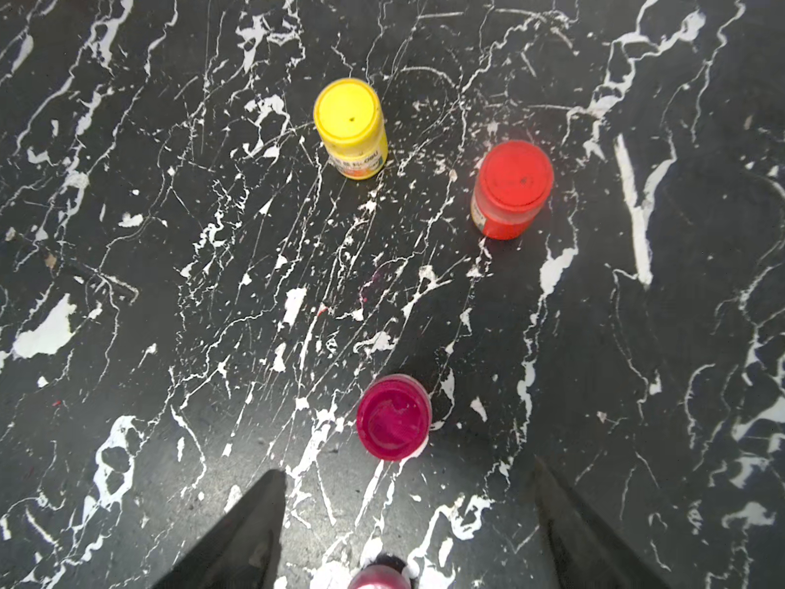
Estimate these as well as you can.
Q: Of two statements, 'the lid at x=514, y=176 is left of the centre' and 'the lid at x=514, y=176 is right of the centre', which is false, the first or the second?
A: the first
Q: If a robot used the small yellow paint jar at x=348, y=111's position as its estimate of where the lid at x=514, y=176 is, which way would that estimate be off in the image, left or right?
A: left
